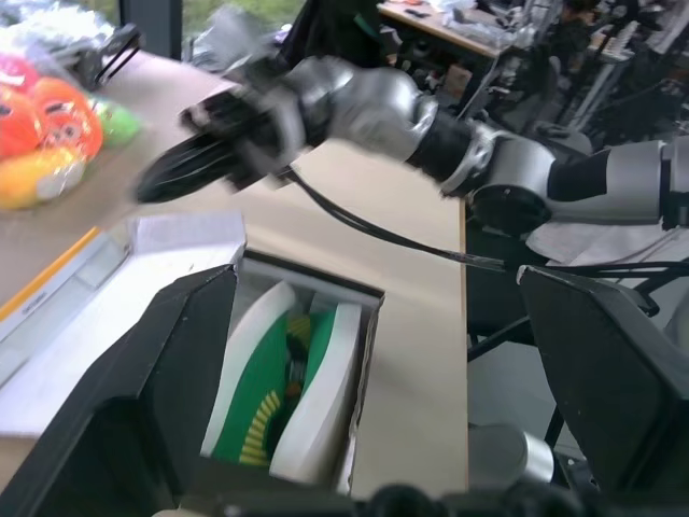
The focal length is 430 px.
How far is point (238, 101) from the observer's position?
29.3 centimetres

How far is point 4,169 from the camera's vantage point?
37.6cm

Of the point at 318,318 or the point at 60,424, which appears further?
the point at 318,318

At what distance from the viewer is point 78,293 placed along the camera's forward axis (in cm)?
34.3

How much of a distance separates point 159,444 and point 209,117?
0.27 m

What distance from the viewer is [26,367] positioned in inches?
11.44

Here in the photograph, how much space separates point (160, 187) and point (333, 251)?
21.2 centimetres

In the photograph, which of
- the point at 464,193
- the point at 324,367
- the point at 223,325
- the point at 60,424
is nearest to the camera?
the point at 60,424

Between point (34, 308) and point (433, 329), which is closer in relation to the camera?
point (34, 308)

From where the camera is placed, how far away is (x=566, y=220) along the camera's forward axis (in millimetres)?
342

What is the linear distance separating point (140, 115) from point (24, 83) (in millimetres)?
162

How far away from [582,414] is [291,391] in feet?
0.77

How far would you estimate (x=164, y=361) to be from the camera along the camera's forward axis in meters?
0.06

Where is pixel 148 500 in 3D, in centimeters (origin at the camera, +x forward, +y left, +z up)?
(6.6, 3.1, -3.8)

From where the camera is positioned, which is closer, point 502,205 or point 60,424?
point 60,424

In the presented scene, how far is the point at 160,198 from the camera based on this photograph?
28.9 cm

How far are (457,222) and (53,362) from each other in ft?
1.50

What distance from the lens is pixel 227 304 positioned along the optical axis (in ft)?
0.31

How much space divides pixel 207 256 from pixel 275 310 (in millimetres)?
115

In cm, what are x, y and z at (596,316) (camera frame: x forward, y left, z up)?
(7.3, -4.5, -1.0)

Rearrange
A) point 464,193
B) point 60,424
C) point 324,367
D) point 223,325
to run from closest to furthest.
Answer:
1. point 60,424
2. point 223,325
3. point 324,367
4. point 464,193

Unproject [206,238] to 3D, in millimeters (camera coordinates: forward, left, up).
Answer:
(393, 127, 21)

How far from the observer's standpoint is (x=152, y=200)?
28.8cm
